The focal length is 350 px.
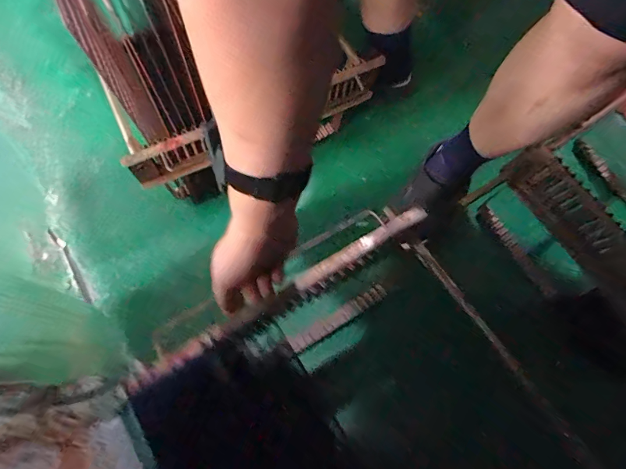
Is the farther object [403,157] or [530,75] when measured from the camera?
[403,157]

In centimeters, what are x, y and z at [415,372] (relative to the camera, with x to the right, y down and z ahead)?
(14.5, 19.7, 51.4)

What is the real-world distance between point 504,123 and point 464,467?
40.8 cm

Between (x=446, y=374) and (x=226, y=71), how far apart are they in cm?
45.8

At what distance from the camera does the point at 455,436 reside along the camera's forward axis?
1.387 feet

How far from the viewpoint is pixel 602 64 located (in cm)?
31.8

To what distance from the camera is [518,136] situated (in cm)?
45.6

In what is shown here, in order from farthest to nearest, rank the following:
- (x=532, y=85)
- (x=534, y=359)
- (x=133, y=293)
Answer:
1. (x=133, y=293)
2. (x=534, y=359)
3. (x=532, y=85)

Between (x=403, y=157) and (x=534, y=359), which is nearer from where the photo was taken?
(x=534, y=359)

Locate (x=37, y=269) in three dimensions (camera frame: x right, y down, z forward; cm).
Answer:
(-47.8, 6.0, 57.6)

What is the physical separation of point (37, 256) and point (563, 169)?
0.84 metres

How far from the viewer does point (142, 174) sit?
505 mm

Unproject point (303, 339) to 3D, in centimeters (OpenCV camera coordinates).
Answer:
(-1.8, 18.0, 60.2)

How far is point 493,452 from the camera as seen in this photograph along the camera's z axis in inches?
15.03

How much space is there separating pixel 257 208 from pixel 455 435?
0.36m

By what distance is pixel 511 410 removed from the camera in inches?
16.10

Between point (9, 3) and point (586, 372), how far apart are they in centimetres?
128.0

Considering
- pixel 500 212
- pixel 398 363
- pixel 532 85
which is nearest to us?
pixel 532 85

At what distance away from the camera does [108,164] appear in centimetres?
67.2

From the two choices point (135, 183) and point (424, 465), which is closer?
point (424, 465)

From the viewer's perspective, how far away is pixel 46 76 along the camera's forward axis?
721mm

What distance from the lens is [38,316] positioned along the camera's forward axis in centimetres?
54.6

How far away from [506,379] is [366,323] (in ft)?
0.69
